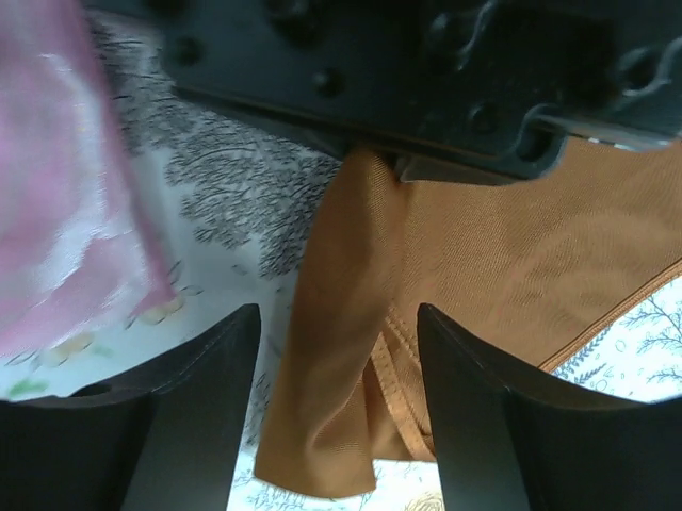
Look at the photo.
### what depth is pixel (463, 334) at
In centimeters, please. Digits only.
11.1

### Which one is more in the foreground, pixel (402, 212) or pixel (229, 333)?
pixel (229, 333)

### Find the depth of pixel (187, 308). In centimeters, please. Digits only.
15.9

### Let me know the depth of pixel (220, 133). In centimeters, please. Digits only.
13.9

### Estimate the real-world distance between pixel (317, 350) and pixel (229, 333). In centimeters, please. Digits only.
4.2

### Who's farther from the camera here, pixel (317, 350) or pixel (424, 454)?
pixel (424, 454)

